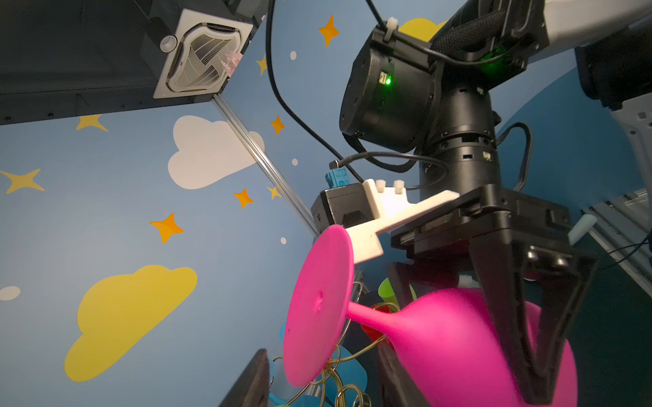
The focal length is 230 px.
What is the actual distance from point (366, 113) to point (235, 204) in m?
0.60

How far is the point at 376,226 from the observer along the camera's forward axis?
0.13 metres

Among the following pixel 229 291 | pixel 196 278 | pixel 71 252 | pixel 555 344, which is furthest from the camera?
pixel 229 291

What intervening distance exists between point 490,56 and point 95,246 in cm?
63.5

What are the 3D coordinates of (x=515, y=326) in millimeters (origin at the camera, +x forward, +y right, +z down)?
(121, 103, 52)

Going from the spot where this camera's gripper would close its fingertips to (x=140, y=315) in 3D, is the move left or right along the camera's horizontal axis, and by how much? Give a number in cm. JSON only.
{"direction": "left", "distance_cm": 35.5}

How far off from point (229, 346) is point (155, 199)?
369 mm

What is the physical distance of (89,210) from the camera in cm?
44.6

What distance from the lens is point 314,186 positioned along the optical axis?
2.825ft

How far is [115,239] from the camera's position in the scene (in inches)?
18.07

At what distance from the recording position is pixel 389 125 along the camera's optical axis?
0.18 meters

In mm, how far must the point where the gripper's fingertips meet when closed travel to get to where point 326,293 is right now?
29

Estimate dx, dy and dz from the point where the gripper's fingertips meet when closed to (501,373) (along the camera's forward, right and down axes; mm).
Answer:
(26, 96, 25)

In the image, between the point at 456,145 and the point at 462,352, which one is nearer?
the point at 462,352

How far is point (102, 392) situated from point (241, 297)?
28.5cm

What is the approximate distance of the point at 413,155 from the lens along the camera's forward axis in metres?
0.18

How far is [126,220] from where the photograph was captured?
483mm

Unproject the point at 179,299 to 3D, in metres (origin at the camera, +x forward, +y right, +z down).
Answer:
(0.504, -0.313, 0.161)

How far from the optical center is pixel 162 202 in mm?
547

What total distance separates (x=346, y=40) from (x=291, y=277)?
26.64 inches

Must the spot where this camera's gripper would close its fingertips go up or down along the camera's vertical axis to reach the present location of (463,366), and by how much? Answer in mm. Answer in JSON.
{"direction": "down", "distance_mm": 23}

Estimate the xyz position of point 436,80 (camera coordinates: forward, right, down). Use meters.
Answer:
(0.168, 0.084, -0.097)

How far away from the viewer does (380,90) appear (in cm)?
16.9

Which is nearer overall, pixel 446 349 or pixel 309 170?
pixel 446 349

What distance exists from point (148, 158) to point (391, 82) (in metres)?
0.62

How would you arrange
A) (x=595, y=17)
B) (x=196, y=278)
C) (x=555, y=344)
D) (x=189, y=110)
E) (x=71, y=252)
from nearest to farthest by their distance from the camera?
(x=555, y=344) → (x=595, y=17) → (x=71, y=252) → (x=196, y=278) → (x=189, y=110)

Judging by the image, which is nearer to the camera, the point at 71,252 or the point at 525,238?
the point at 525,238
